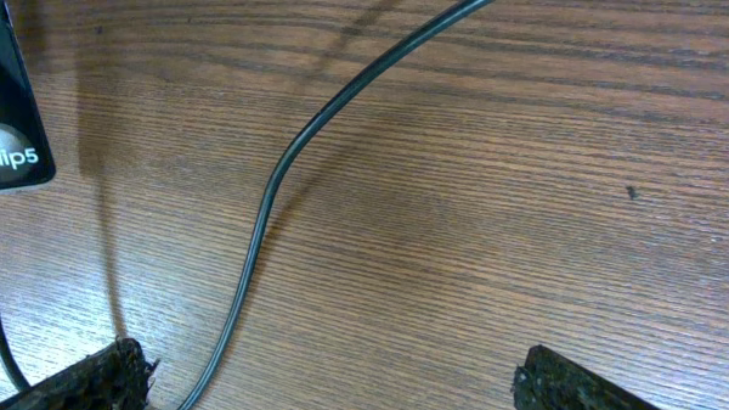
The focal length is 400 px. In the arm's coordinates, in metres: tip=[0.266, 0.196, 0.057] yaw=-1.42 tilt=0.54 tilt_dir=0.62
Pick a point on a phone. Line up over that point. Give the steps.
Phone: pixel (1, 152)
Where the gripper would land: (381, 312)
Offset right in the picture ≈ -0.158 m
Offset up in the picture ≈ 0.066 m
Picture right, in the arm's axes = (cos(yaw), sin(yaw)) = (cos(-1.42), sin(-1.42)) = (0.150, -0.989)
Picture up, in the arm's axes = (-sin(yaw), cos(yaw)) = (0.989, 0.150)
Move = offset right × picture right + offset up × picture up = -0.158 × (0.150, -0.989) + 0.066 × (0.989, 0.150) = (0.042, 0.166) m
New position = tip + move = (0.266, 0.196) + (0.042, 0.166) = (0.308, 0.362) m
Distance to move = √(0.042² + 0.166²) = 0.171 m
Lined up before the move (within 0.02 m)? 0.171 ≥ 0.02, so no
